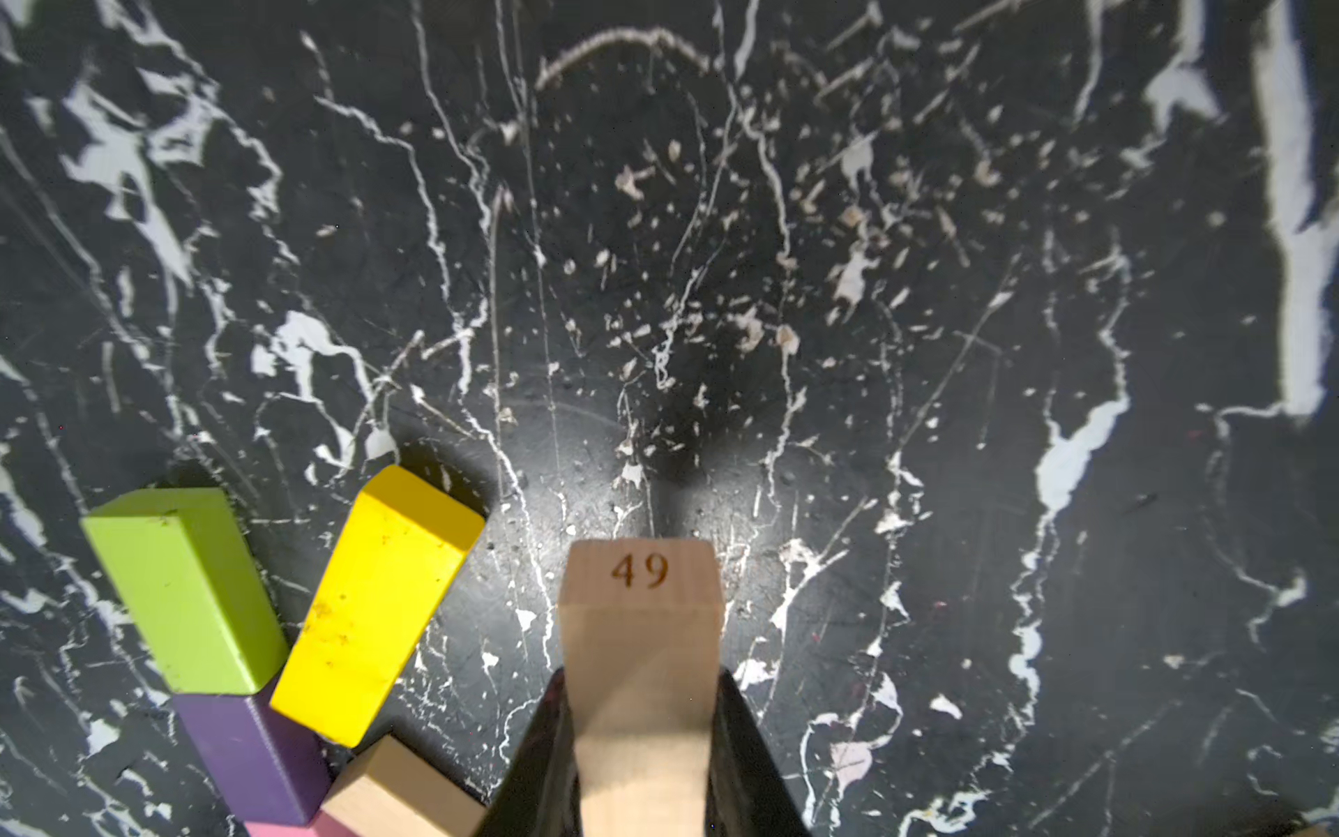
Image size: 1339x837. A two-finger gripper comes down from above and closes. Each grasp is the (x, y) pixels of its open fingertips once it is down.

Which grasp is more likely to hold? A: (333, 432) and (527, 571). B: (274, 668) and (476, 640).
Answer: A

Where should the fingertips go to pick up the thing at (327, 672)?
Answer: [[302, 562], [458, 651]]

